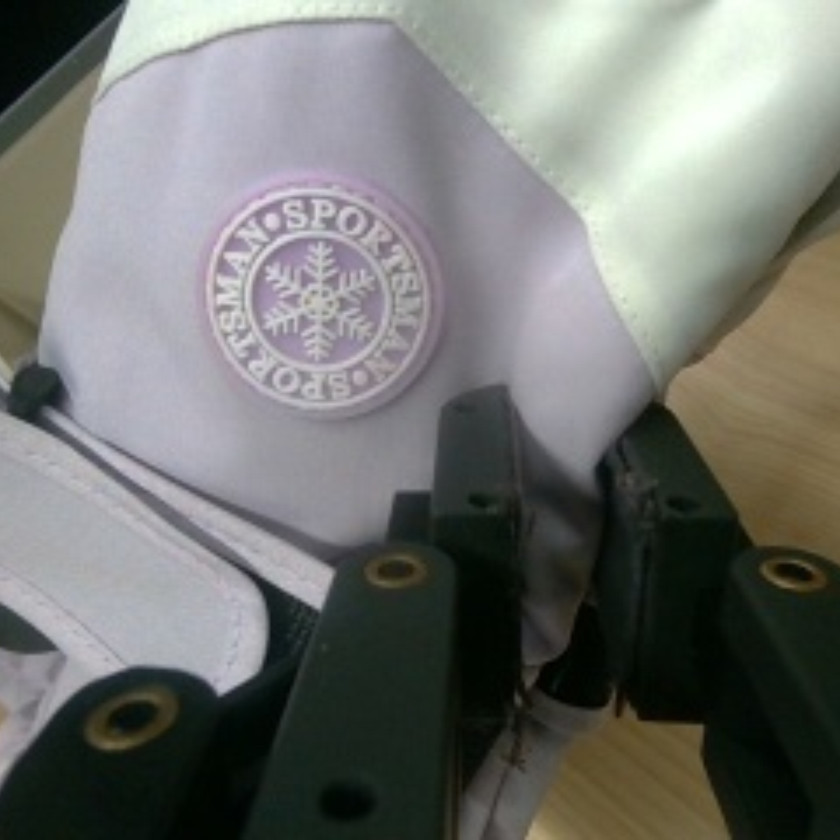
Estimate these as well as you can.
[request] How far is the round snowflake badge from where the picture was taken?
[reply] 9.4 cm
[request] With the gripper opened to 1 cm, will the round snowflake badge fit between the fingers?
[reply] no
